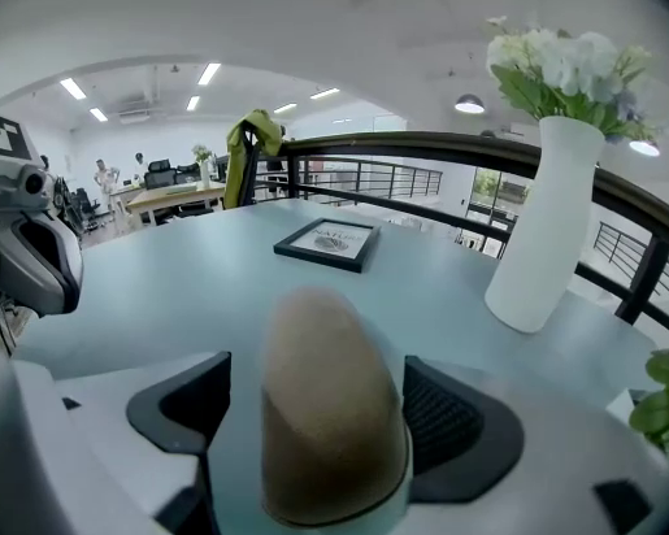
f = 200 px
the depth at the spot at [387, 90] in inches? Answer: 112.0 inches
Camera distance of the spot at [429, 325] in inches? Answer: 7.8 inches
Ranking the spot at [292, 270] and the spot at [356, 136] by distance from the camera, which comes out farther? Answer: the spot at [356, 136]
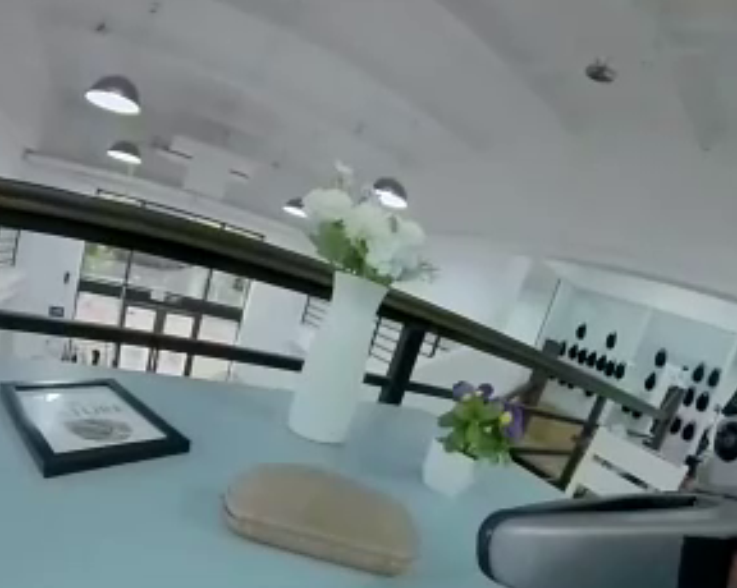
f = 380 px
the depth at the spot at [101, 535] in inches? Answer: 8.1 inches
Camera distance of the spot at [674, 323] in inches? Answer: 155.6 inches
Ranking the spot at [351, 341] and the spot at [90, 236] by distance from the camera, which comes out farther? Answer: the spot at [90, 236]
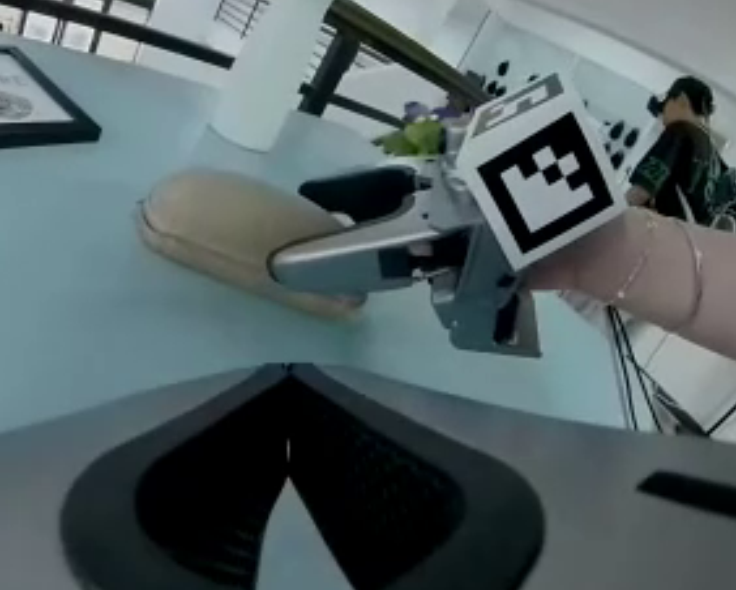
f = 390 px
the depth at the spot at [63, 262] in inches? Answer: 7.1 inches
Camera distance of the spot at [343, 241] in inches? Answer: 8.3 inches
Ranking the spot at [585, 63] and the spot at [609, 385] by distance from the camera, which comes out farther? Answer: the spot at [585, 63]
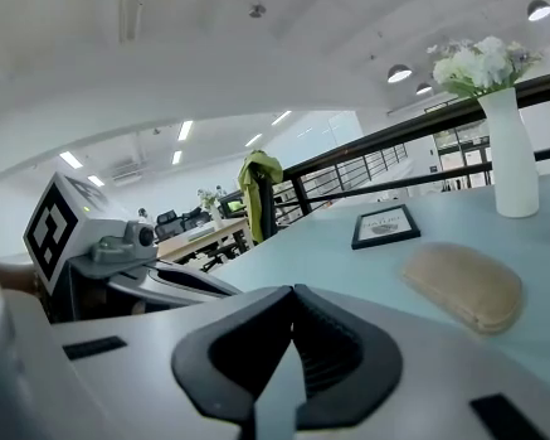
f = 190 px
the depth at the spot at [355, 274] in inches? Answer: 12.8 inches
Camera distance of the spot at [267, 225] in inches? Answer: 43.8 inches
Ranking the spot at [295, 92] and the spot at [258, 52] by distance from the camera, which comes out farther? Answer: the spot at [295, 92]
